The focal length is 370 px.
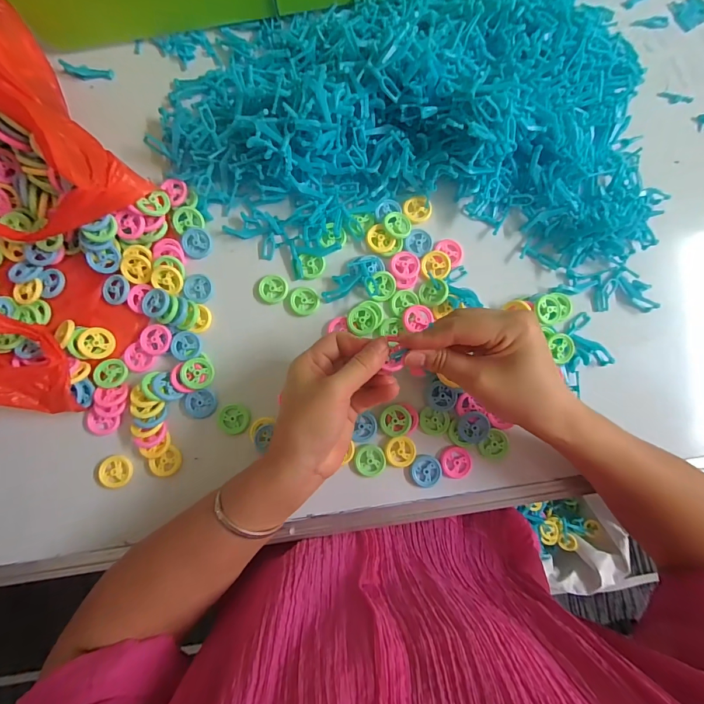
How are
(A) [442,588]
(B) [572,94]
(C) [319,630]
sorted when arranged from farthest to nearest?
(B) [572,94] → (A) [442,588] → (C) [319,630]

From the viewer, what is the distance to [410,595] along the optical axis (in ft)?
0.967

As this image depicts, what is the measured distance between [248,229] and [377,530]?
12.79 inches

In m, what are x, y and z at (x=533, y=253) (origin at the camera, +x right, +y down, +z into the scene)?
(0.185, -0.101, 0.377)

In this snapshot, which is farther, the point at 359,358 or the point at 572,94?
the point at 572,94

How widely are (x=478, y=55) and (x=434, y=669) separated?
50.9cm

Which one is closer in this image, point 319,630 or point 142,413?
point 319,630

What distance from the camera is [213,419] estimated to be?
0.357m

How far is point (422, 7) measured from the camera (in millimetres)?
373

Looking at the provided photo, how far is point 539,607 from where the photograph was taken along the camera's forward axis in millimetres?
306

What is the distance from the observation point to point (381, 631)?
0.258 meters

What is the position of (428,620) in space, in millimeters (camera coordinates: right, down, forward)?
(55, 193, 267)

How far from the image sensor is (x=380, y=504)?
352mm

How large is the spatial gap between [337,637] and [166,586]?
0.456 feet

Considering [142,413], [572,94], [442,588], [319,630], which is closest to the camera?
[319,630]

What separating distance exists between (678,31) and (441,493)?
0.575m

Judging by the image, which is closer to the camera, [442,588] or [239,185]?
[442,588]

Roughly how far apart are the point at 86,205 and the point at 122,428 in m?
0.202

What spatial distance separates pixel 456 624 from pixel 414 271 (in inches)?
11.62

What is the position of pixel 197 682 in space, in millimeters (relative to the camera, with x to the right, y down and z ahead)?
(-103, 219, 246)

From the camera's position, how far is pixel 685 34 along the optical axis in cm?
42.0

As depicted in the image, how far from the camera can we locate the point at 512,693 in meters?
0.224

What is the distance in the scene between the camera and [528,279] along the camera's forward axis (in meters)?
0.380
